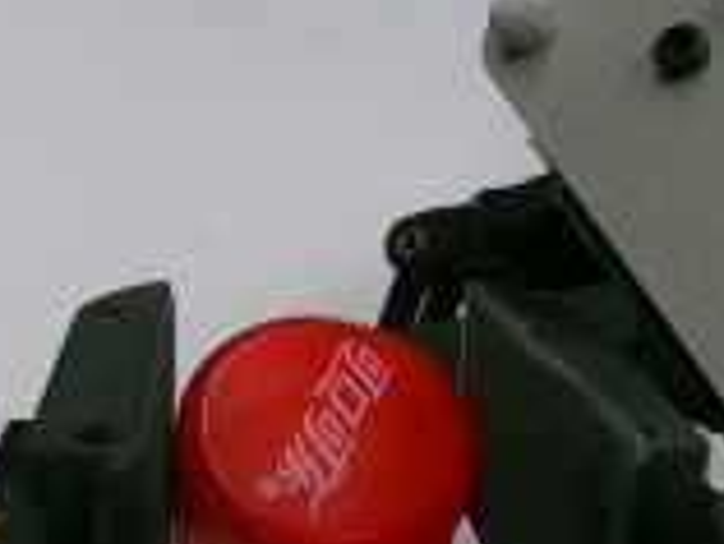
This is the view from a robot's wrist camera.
the red cap @ <320, 477> z distance from camera: 10.0 centimeters
more remote of the surface at <288, 394> and the surface at <468, 163>: The surface at <468, 163>
depth at the surface at <643, 71>: 9.5 centimeters
the surface at <117, 6> depth estimate: 44.1 centimeters
the surface at <583, 421> depth: 8.2 centimeters
